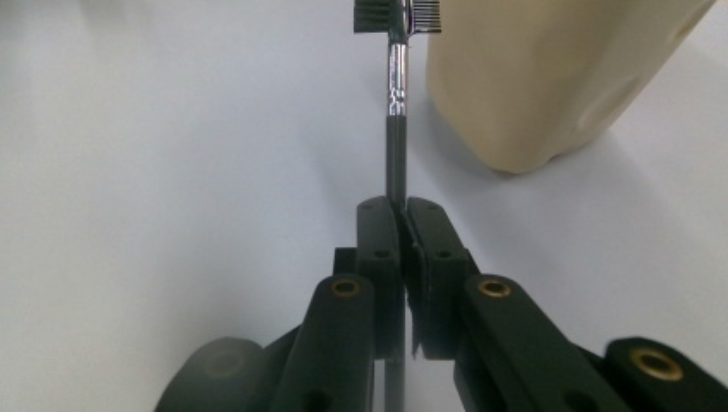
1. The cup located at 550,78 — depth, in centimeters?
13 centimeters.
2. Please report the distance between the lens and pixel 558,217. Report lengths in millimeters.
184 millimeters.
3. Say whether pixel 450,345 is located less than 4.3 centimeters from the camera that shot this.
No.
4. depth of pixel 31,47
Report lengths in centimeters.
27 centimeters.
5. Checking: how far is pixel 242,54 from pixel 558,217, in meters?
0.22 meters.
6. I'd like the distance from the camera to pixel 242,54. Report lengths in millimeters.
255 millimeters.
